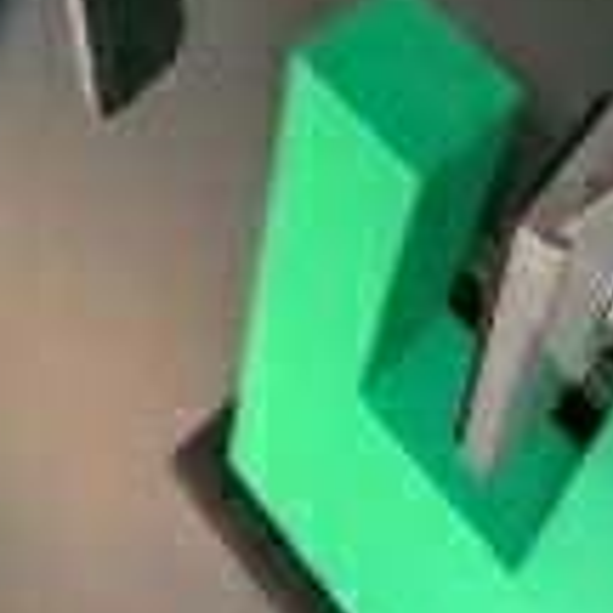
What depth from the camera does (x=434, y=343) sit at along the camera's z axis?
0.631 ft

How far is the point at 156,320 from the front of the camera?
280mm

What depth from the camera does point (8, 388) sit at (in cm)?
30.4

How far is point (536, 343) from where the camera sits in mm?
116

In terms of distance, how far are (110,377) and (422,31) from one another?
0.511ft

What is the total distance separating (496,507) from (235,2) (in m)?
0.150

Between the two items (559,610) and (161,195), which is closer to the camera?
(559,610)

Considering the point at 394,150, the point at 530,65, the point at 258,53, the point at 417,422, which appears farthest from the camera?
the point at 258,53

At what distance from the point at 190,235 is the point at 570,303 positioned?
0.589 feet

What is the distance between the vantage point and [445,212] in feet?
0.539

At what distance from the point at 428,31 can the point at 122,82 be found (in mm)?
57

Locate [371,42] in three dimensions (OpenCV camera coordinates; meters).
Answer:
(0.011, -0.035, 0.163)

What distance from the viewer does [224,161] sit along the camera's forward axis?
0.271 meters

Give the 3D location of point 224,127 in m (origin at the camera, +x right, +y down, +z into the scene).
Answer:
(-0.025, -0.040, 0.272)

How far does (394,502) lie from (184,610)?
110 mm

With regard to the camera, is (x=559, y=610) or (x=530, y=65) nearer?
(x=559, y=610)

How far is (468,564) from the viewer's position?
17.5 centimetres

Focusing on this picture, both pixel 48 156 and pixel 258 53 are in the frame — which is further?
pixel 48 156

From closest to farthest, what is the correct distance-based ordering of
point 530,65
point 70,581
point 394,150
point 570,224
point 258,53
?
point 570,224 → point 394,150 → point 530,65 → point 258,53 → point 70,581

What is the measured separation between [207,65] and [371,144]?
0.134m

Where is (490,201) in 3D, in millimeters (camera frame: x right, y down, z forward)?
(48, -20, 237)

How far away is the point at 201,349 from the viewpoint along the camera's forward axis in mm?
272

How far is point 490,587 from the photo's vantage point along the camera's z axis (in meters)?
0.172
